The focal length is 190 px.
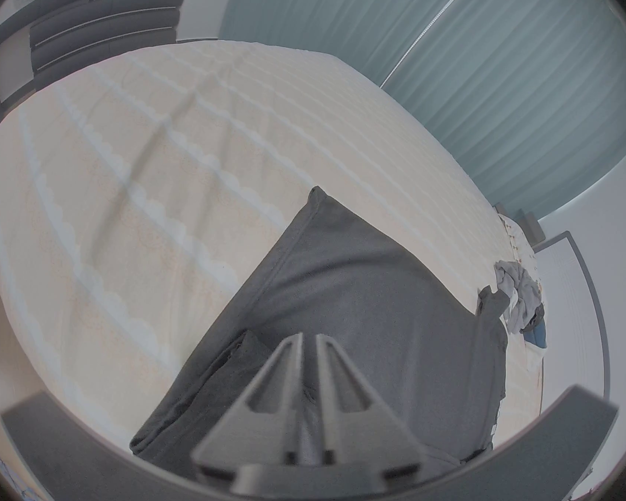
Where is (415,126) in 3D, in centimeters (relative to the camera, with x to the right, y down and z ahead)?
(46.3, -54.7, 70.0)

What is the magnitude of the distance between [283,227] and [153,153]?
15.9 cm

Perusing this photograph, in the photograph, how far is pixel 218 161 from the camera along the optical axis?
0.179m

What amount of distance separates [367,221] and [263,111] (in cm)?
23.0

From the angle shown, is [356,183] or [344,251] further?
[356,183]

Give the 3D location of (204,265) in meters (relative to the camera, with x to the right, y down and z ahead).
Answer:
(-0.086, 0.013, 0.139)

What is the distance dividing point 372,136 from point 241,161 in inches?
13.01

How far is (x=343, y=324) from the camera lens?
172 mm

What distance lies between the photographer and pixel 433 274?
10.55 inches

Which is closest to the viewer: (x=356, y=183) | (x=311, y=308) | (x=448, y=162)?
(x=311, y=308)

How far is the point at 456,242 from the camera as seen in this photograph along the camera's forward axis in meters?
0.378

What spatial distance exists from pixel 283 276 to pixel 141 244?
12.2 centimetres

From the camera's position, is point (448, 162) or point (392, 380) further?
point (448, 162)

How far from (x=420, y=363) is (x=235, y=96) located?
1.492 ft

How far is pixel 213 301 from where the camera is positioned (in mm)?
134

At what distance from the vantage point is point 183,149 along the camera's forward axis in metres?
0.163

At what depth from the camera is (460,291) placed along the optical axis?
30.9cm

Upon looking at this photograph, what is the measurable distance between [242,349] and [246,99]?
0.337 metres

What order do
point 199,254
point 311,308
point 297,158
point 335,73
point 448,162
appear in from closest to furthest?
point 199,254, point 311,308, point 297,158, point 335,73, point 448,162

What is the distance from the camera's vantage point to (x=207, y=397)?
100 millimetres

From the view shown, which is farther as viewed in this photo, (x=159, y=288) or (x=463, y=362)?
(x=463, y=362)

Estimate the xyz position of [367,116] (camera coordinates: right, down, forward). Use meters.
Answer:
(0.149, -0.359, 0.438)

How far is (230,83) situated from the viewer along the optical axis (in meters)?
0.247
